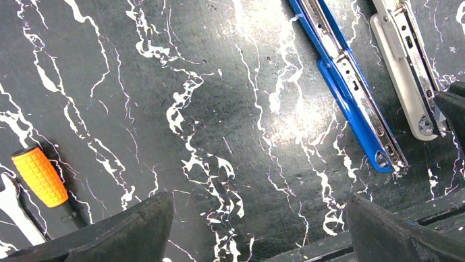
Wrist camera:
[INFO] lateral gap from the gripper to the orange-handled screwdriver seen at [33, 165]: Left: 224 millimetres
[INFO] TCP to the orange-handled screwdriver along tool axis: 99 millimetres
